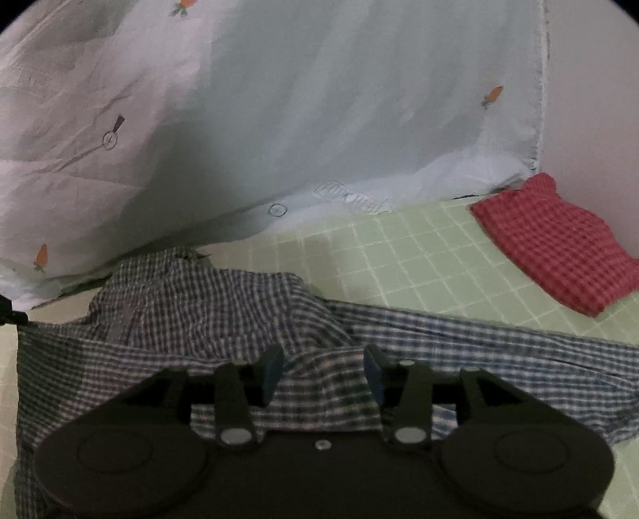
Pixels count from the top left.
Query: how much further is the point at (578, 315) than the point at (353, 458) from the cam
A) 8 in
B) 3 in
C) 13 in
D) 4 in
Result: A
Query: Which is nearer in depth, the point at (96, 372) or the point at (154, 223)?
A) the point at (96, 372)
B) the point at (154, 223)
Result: A
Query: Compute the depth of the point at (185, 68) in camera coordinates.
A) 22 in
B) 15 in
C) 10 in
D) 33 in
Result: C
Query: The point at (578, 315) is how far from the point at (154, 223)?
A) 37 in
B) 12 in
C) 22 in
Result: C
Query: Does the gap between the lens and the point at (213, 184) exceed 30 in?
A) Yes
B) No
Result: B
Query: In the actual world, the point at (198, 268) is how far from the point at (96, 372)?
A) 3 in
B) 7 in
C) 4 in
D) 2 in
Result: B
